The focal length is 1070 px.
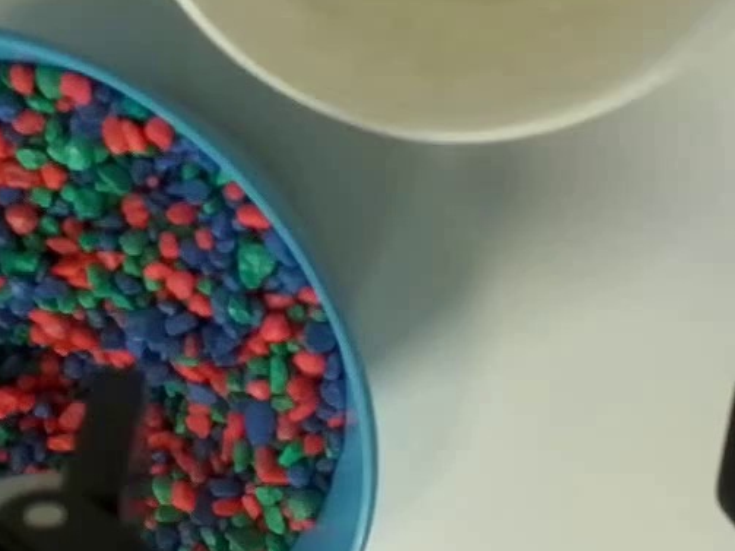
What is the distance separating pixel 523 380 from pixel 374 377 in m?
0.039

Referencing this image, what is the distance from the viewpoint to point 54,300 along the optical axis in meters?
0.265

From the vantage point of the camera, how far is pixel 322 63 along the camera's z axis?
0.477 feet

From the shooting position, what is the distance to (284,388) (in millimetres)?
259

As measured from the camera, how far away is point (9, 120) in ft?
0.764

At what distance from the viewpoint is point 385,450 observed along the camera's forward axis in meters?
0.297

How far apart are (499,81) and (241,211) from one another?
105mm

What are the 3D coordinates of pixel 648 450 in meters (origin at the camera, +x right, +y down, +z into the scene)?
(0.069, 0.044, 0.277)

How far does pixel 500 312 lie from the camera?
0.272 metres

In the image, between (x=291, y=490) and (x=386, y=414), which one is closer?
(x=291, y=490)

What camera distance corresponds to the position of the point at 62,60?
0.670 ft

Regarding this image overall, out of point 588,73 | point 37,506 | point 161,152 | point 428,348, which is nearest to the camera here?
point 37,506

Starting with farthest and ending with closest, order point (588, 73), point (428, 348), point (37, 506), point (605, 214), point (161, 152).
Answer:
point (428, 348)
point (605, 214)
point (161, 152)
point (588, 73)
point (37, 506)

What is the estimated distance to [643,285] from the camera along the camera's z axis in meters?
0.260

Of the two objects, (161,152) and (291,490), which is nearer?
(161,152)

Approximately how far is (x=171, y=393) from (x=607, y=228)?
11.5 centimetres

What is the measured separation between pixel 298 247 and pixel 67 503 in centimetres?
11.3

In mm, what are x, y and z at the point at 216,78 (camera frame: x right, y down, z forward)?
(-38, -49, 264)

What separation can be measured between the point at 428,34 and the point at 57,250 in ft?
0.433

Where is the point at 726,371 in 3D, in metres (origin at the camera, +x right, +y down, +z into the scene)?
(0.083, 0.023, 0.264)

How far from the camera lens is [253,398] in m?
0.268

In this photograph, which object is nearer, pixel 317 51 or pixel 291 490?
pixel 317 51

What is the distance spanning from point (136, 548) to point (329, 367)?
0.147m
